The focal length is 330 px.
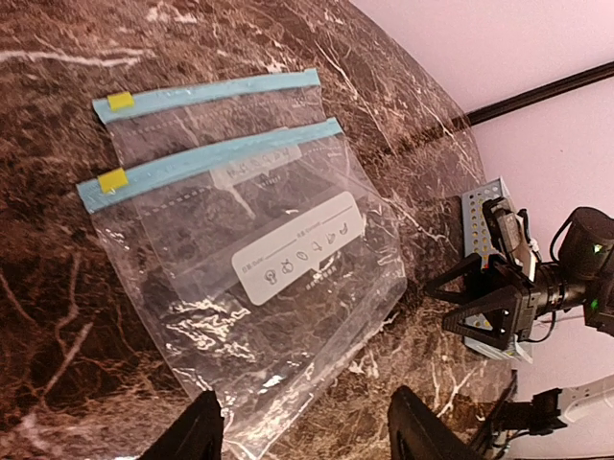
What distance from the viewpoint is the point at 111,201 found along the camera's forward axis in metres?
0.146

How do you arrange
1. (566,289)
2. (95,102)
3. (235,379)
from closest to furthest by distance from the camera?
(95,102), (235,379), (566,289)

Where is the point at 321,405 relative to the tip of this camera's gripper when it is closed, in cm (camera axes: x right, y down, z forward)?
(1.5, 7.5, 12.7)

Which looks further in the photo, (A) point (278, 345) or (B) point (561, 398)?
(B) point (561, 398)

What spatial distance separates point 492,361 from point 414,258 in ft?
1.237

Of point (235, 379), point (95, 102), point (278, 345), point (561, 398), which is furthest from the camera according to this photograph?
point (561, 398)

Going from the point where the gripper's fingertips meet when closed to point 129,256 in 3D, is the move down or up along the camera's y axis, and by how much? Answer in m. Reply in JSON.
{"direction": "up", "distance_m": 0.041}

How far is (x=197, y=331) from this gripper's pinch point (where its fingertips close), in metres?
0.098

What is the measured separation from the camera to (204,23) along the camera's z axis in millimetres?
218

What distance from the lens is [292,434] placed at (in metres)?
0.196

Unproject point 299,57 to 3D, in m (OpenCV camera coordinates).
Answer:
(0.001, -0.171, 0.293)

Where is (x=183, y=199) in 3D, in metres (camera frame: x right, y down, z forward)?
(-0.067, -0.018, 0.182)

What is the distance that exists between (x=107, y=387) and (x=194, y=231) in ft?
0.324

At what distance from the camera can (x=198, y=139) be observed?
197 mm

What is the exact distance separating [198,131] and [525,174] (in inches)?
34.30

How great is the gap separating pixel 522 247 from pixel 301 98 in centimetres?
26.1

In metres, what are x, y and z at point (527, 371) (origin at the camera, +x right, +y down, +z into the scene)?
(0.615, 0.377, 0.683)

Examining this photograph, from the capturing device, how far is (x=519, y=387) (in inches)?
27.18

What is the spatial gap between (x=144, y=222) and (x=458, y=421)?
0.473 metres

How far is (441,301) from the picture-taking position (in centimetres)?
39.4

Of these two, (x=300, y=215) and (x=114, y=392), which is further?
(x=300, y=215)

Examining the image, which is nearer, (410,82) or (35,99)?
(35,99)

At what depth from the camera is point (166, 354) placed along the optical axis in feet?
0.508

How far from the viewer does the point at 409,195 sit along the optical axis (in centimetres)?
38.7

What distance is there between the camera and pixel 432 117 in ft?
1.762

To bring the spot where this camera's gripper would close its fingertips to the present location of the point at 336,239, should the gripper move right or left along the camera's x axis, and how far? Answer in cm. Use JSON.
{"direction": "right", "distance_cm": 2.5}

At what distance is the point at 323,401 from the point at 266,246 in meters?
0.124
